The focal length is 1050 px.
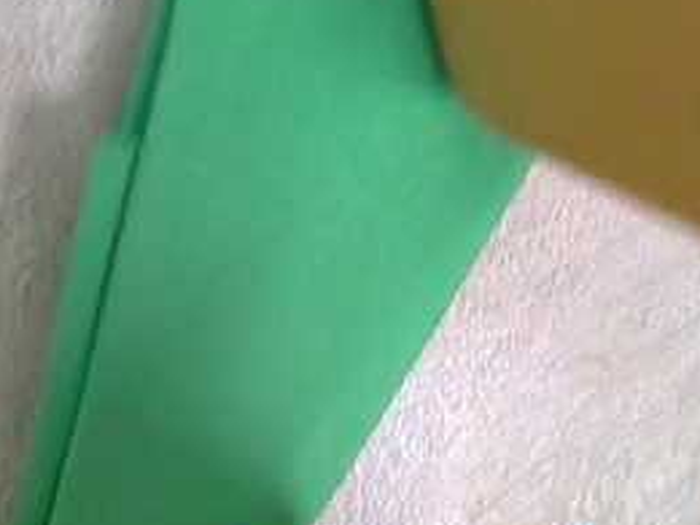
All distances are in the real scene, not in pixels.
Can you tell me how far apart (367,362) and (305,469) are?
11mm

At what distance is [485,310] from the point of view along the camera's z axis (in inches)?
4.05

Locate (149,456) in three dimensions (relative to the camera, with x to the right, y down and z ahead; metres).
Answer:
(-0.016, 0.015, 0.082)

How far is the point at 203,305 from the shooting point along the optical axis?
8.1 cm

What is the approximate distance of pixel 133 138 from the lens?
7.6cm

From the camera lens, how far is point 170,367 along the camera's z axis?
0.081 metres

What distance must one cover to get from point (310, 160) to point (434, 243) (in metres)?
0.016

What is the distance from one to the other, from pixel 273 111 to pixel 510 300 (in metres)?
0.035

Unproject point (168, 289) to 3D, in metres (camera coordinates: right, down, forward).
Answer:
(-0.014, 0.002, 0.079)

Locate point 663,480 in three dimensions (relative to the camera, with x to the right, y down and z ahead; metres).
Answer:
(0.036, 0.025, 0.126)

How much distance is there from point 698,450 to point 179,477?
0.071m

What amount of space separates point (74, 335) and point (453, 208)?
0.036 metres

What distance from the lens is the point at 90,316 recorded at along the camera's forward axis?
0.077m

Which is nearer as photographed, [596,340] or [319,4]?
[319,4]

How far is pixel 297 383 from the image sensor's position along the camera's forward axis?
89 mm

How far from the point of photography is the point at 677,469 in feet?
0.417

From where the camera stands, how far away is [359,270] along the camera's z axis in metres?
0.090

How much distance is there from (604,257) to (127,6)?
5.9cm

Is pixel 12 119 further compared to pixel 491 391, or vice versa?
pixel 491 391

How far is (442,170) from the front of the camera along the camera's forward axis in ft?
0.305
